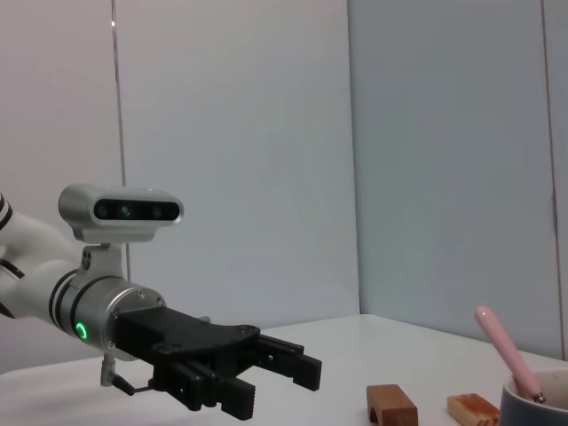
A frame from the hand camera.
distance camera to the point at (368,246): 95.1 cm
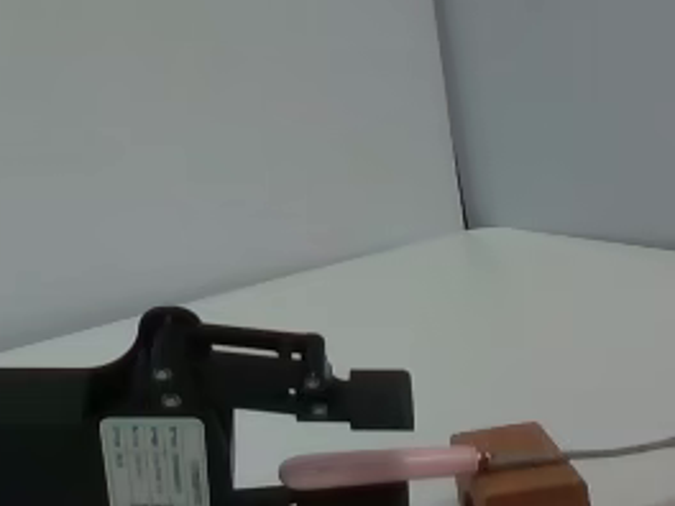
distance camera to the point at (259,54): 90.6 cm
